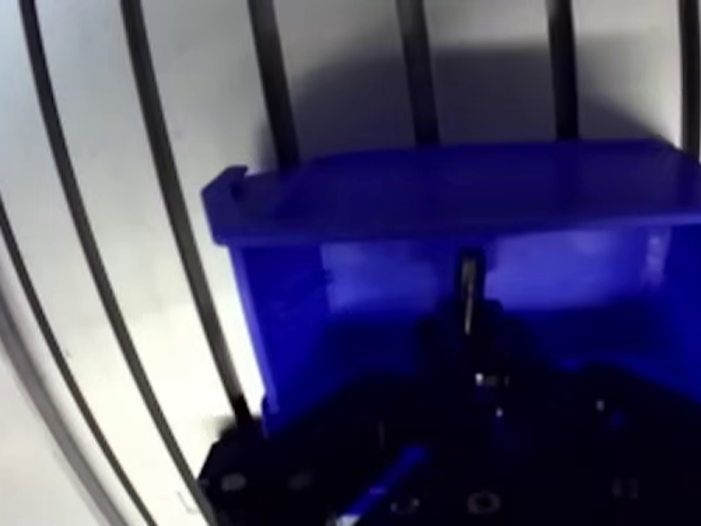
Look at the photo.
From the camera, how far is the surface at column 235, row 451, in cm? 25 cm.
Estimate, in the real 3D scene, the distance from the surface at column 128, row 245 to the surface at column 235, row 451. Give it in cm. 11 cm.
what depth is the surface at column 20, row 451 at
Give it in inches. 11 in.
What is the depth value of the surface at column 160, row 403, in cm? 25 cm.
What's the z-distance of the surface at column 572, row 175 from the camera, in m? 0.14 m.
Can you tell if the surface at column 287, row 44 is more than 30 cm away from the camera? No.
